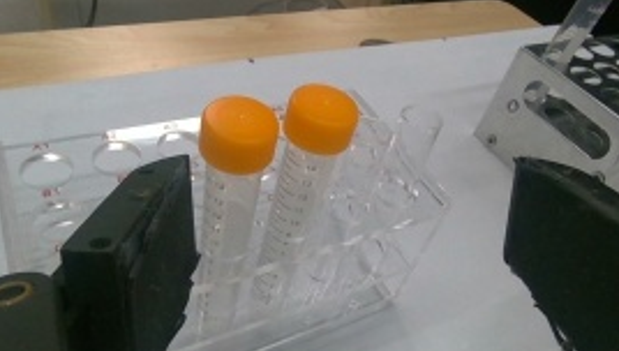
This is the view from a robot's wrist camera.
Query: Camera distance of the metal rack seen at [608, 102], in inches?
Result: 11
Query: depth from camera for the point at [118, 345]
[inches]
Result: 3
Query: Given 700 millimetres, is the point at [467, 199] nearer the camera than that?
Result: yes
